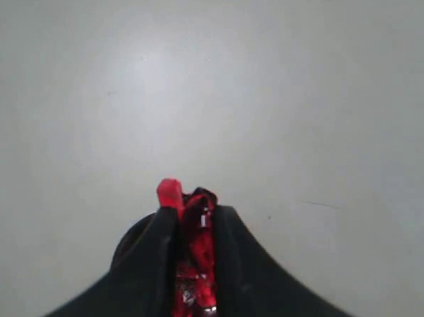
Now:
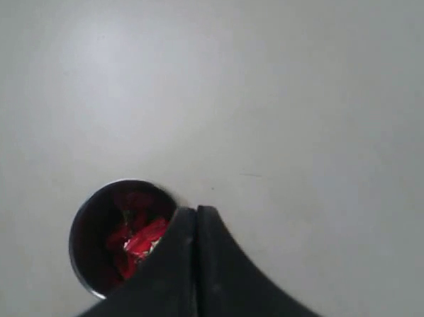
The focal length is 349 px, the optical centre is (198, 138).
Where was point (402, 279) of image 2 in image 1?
out of view
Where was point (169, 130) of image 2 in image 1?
[218, 151]
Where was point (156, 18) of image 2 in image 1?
[204, 31]
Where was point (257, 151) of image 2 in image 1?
[321, 175]
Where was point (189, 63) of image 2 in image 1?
[240, 77]
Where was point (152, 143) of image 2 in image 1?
[200, 166]
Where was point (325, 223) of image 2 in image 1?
[409, 263]
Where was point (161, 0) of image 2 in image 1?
[209, 13]
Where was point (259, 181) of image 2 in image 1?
[324, 210]
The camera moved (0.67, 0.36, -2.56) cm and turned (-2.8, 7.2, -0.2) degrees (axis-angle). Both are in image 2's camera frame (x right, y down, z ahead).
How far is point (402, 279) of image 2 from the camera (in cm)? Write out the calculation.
Same point in image 1: out of view, so can't triangulate
Depth by eye ≈ 24.4 cm
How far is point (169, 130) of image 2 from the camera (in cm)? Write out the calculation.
Same point in image 1: (218, 151)
Lens distortion: small
With the camera's turn undone = (218, 151) rotated by (2.8, -7.2, 0.2) degrees = (174, 134)
Disparity in x = 174 - 169 = 5 px, too small to triangulate
Depth by eye ≈ 29.0 cm
